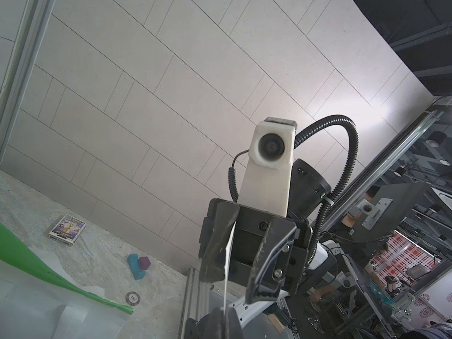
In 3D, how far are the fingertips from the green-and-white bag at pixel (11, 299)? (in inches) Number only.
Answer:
11.4
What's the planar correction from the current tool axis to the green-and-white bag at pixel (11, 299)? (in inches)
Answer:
9.6 left, 4.7 down
